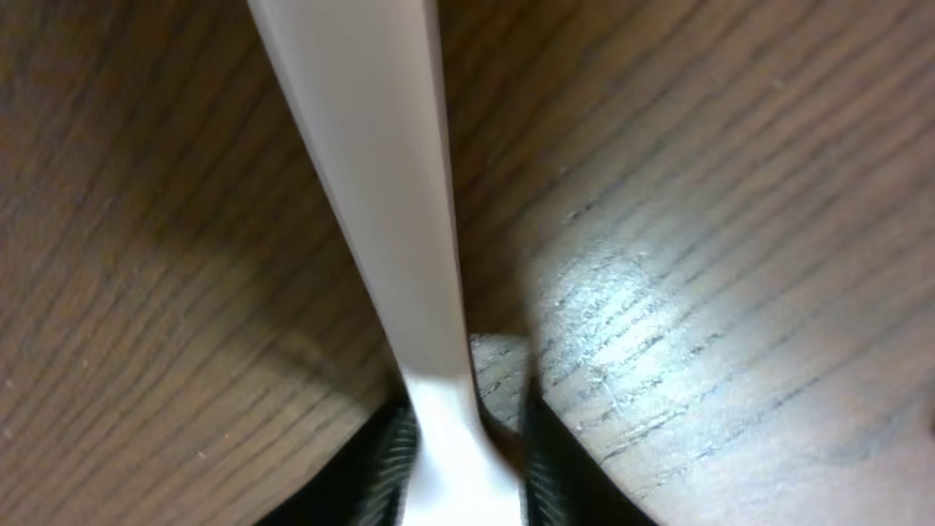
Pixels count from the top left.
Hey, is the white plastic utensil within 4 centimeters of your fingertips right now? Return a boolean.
False
